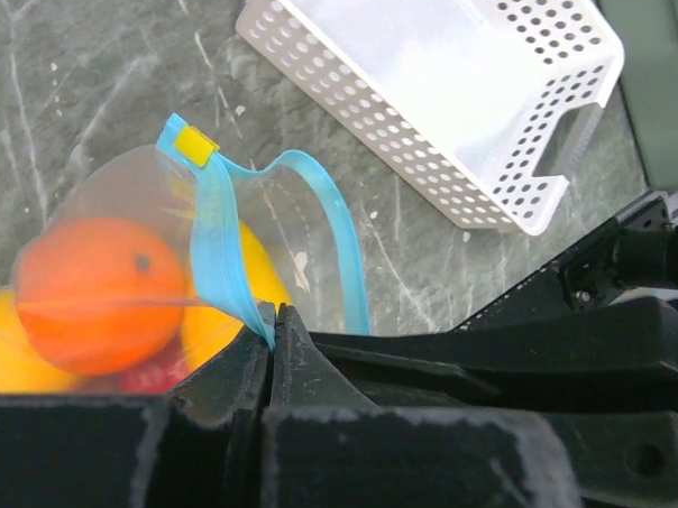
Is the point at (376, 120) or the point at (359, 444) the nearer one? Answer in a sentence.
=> From the camera's viewpoint, the closer of the point at (376, 120) and the point at (359, 444) is the point at (359, 444).
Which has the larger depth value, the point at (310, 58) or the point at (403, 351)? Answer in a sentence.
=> Between the point at (403, 351) and the point at (310, 58), the one that lies farther from the camera is the point at (310, 58).
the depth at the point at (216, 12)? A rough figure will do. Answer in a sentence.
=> The point at (216, 12) appears at a camera distance of 35 centimetres.
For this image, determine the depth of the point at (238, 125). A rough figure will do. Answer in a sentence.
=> From the lens, the point at (238, 125) is about 36 centimetres away.
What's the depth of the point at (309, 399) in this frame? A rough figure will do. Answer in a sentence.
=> Relative to the camera, the point at (309, 399) sits at a depth of 8 centimetres.
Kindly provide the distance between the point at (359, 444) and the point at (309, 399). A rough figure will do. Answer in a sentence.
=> The point at (359, 444) and the point at (309, 399) sit about 5 centimetres from each other.
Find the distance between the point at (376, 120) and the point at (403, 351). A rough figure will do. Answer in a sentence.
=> The real-world distance between the point at (376, 120) and the point at (403, 351) is approximately 25 centimetres.
